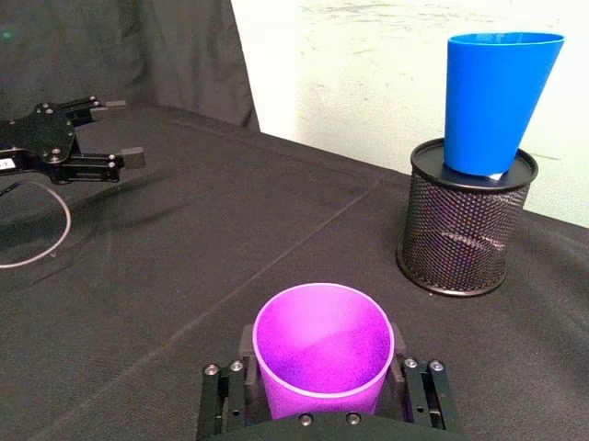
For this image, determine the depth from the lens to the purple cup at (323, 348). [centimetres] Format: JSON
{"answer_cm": 16.9}

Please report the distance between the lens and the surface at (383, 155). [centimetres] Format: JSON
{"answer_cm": 80.7}

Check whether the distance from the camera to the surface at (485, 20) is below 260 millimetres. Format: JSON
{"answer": false}

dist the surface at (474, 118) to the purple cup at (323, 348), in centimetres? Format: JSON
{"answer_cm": 16.7}

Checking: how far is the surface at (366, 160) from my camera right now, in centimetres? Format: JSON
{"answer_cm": 84.6}

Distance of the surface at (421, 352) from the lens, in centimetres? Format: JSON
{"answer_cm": 24.3}

